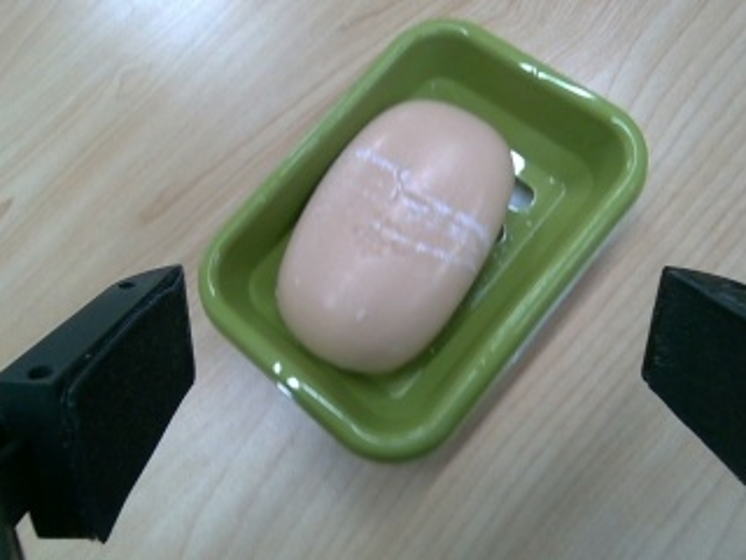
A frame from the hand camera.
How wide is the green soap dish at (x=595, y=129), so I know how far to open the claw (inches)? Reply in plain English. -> The real-world width of the green soap dish at (x=595, y=129) is close to 5.0 in.
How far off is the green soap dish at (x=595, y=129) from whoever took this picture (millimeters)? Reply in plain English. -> The green soap dish at (x=595, y=129) is at a depth of 156 mm.
